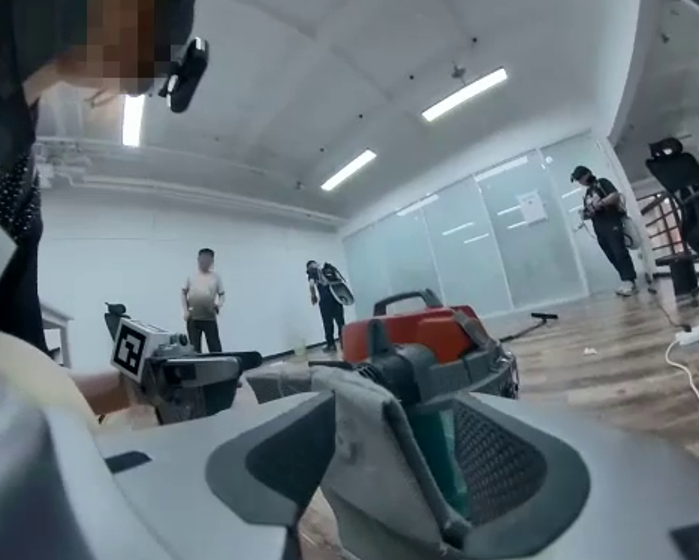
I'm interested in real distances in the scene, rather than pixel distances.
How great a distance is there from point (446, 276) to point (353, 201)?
3.01 meters

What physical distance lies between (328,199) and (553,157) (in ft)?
16.24

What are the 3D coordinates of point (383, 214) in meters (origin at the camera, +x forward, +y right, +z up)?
(4.849, 0.733, 1.443)

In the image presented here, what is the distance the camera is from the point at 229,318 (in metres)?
3.94

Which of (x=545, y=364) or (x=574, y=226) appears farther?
(x=574, y=226)

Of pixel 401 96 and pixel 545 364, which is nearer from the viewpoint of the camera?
pixel 545 364

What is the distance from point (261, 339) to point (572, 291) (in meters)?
5.38

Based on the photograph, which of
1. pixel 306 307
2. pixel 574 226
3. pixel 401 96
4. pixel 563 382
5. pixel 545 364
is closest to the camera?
pixel 563 382

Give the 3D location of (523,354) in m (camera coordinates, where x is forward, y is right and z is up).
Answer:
(1.151, 1.107, -0.481)

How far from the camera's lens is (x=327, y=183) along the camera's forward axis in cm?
416.8

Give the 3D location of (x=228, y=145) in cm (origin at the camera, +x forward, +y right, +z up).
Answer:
(383.2, -236.5, 252.1)

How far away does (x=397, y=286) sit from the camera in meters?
4.63

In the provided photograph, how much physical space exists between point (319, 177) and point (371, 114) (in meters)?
1.94

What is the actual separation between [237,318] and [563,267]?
18.111 ft

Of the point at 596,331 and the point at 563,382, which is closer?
the point at 563,382

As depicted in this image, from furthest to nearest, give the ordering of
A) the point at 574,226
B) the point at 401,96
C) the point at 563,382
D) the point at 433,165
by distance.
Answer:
the point at 433,165
the point at 401,96
the point at 574,226
the point at 563,382

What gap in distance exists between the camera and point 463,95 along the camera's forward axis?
2276mm

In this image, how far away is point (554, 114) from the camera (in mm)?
2261

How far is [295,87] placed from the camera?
2965mm

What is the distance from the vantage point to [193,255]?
148.10 inches

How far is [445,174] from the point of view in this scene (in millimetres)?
3804

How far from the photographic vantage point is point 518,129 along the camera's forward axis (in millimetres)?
2746

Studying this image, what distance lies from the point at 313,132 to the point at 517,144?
364.1cm
